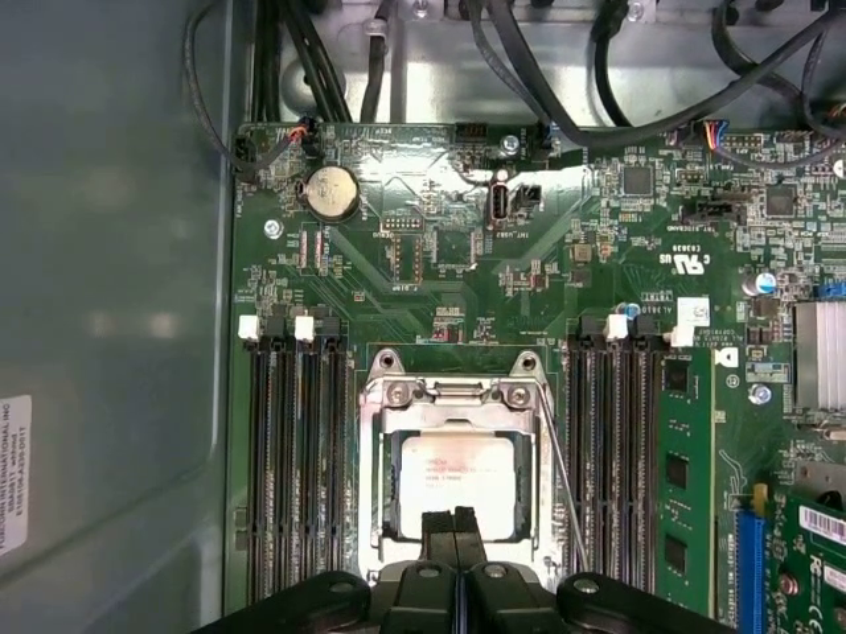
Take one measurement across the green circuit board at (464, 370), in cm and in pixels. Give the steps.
Real size ≈ 22.4 cm
Opposite edges: (231, 364), (793, 379)
Apparent size = √((793 − 231)² + (379 − 364)²) = 562 px
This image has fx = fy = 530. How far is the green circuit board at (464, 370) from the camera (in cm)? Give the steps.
Depth = focal length × real size / apparent size = 530 × 22.4 / 562 = 21.1 cm
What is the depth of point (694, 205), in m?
0.210
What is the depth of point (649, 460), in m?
0.200
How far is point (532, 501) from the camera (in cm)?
20.2
